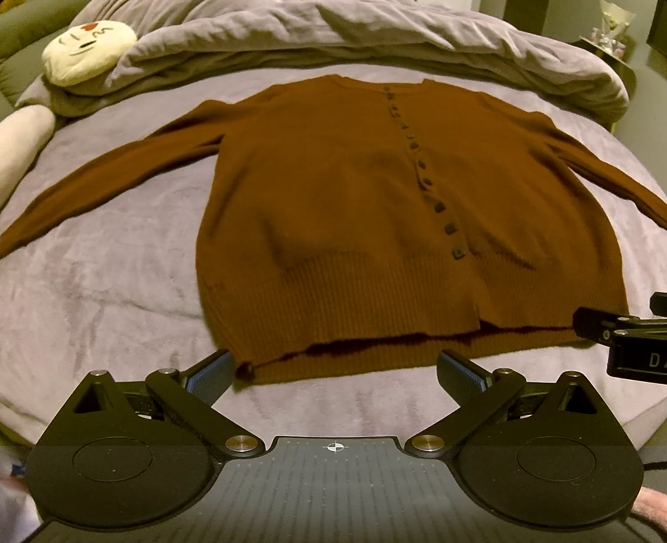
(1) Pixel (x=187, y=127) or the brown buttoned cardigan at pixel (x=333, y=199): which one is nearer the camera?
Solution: the brown buttoned cardigan at pixel (x=333, y=199)
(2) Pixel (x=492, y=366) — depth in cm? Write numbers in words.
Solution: twenty-two centimetres
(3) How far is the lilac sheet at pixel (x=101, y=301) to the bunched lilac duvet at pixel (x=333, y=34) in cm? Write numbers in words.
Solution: sixty-eight centimetres
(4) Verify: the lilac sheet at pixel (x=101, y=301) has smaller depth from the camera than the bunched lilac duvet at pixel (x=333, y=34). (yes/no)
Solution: yes
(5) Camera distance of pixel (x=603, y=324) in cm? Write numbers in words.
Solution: thirteen centimetres
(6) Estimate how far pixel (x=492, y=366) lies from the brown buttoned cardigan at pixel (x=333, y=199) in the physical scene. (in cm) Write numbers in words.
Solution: twenty centimetres
